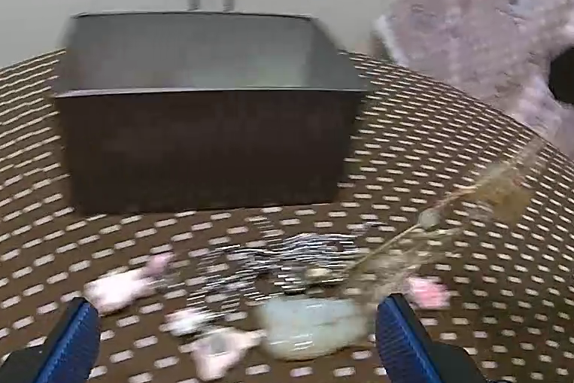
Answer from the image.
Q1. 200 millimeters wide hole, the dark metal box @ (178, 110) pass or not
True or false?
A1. True.

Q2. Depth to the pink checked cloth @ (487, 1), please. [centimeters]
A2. That's 73.4 centimeters.

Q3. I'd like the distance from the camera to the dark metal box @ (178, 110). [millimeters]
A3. I'd estimate 185 millimeters.

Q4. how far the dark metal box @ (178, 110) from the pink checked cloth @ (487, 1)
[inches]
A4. About 31.4 inches, straight-line.

